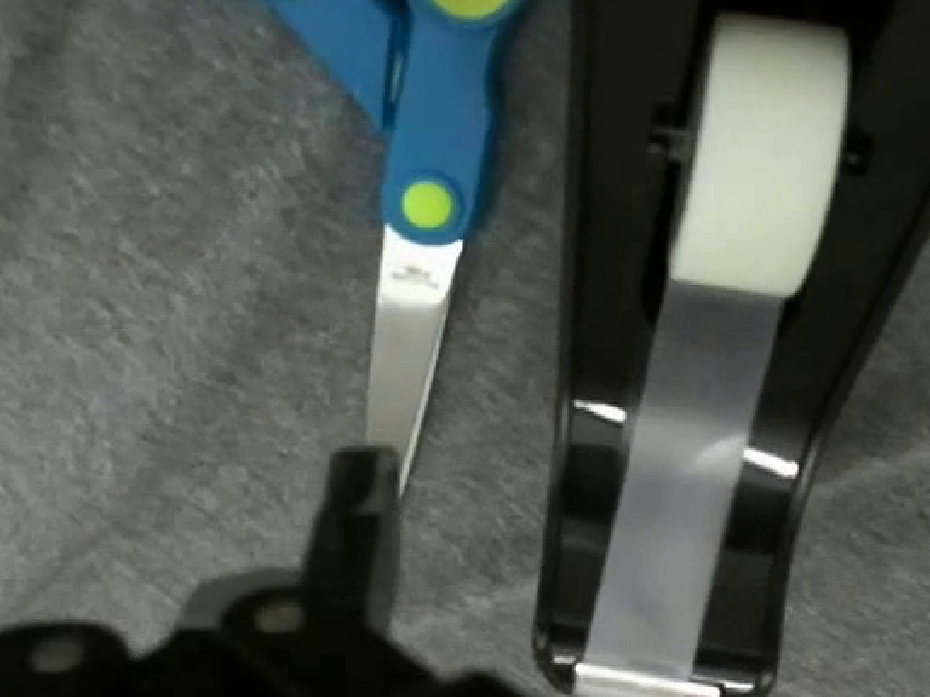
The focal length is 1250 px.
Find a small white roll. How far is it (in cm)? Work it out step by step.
Position in the image: (777, 60)
Edges: (740, 290), (788, 20)
Span in pixels = sqrt((788 - 740)^2 + (290 - 20)^2) = 274 px
Physical span: about 4.0 cm
Depth = focal length * physical span / span in pixels = 1250 * 4.0 / 274 = 18.2 cm
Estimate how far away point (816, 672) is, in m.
0.308
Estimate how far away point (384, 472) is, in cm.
14.5
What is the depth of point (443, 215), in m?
0.249
